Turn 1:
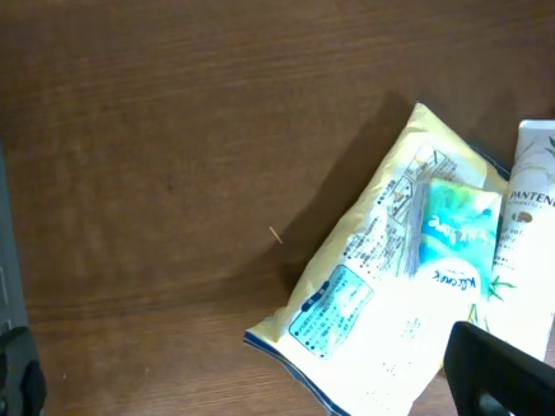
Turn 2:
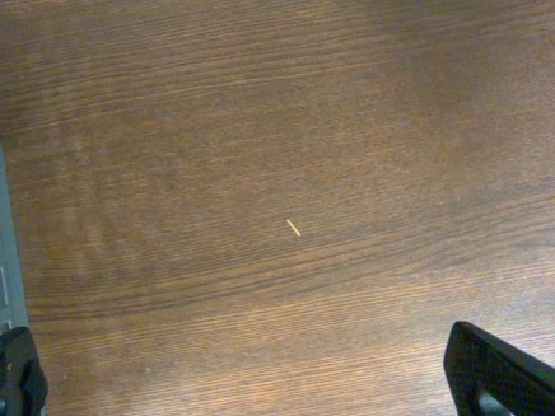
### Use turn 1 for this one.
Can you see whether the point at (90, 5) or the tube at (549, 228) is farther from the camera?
point at (90, 5)

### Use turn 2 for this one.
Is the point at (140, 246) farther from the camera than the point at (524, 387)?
yep

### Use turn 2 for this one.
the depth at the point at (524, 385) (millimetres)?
71

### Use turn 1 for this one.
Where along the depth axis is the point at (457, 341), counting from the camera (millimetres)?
91

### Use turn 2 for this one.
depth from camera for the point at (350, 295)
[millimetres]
324

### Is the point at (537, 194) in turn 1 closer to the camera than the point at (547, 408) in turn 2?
nope

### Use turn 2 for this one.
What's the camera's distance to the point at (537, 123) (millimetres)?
343

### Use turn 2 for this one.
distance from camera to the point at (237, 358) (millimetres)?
316

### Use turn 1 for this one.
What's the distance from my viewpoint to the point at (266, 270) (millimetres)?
328

